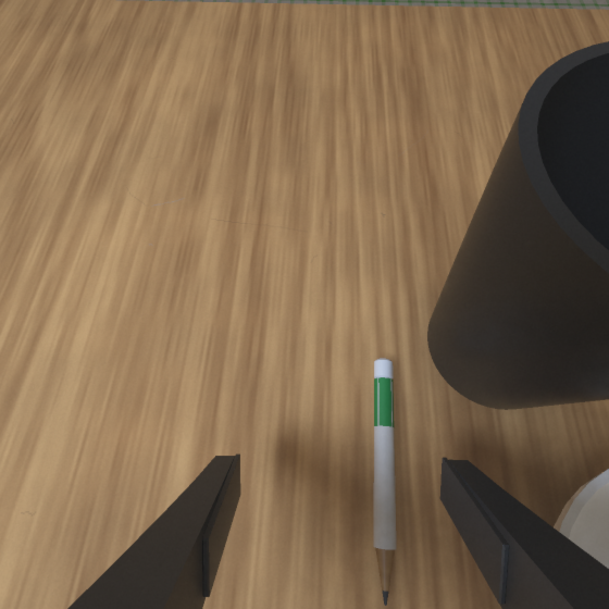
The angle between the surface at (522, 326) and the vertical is 6°.
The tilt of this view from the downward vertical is 25°.
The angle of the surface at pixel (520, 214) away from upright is 6°.
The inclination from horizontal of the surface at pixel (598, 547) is 0°.
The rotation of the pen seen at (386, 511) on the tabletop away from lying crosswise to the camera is 85°.
